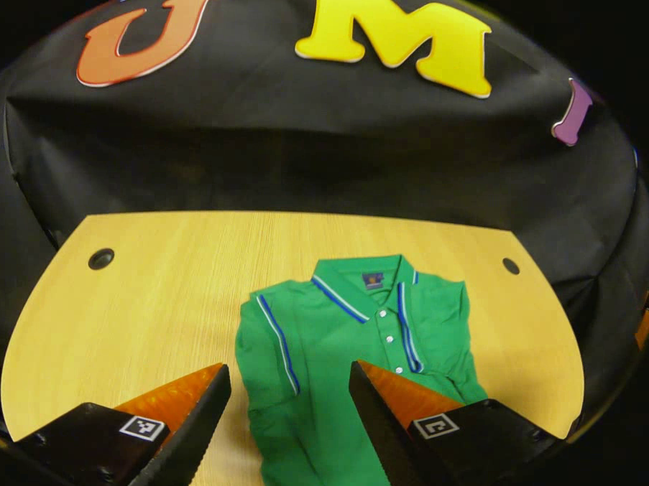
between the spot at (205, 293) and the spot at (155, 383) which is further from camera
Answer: The spot at (205, 293)
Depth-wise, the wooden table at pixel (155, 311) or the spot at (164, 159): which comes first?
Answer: The wooden table at pixel (155, 311)
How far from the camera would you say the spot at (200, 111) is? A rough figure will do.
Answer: 25cm
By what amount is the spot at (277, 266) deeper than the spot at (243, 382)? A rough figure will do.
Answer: 12cm
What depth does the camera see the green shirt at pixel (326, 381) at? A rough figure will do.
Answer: 20cm
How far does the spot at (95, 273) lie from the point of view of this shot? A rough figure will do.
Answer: 22cm
